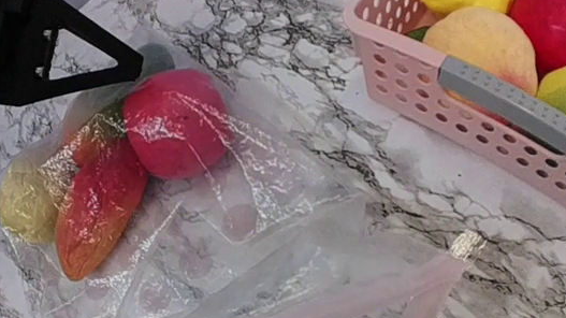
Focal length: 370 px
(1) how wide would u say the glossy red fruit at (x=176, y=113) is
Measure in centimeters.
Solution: Best guess: 6.4 cm.
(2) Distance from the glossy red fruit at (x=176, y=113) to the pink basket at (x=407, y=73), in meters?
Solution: About 0.139 m apart.
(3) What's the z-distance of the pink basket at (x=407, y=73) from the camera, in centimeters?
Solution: It's roughly 19.5 cm from the lens.
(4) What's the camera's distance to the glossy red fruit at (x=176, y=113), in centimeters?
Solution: About 21.5 cm from the camera.
